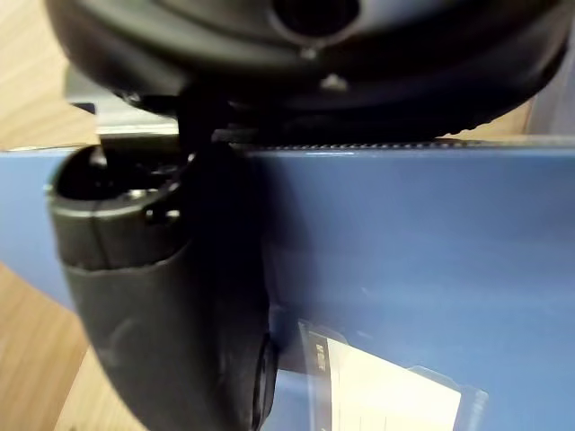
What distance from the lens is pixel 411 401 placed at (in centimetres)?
9.8

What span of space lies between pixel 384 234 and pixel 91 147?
7.7 cm

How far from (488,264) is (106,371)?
100 millimetres

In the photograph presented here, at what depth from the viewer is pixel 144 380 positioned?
62 mm

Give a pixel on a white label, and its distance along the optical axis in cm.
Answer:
(377,387), 9.9 cm

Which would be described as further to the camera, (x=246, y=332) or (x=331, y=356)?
(x=331, y=356)

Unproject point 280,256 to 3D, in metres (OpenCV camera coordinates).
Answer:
(-0.004, 0.012, 0.085)

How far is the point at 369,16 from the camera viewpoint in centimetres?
3.8

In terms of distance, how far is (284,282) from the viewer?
90mm

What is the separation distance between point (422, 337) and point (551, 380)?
42 millimetres

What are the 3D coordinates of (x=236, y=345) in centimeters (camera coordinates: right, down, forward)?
(-1.4, 3.0, 6.6)

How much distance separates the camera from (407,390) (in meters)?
0.095

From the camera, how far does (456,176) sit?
0.065 meters

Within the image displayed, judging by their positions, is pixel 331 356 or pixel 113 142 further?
pixel 331 356

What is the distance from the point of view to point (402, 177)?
0.067m

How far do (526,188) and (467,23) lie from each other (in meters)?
0.039

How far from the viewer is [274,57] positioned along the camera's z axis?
4.1cm
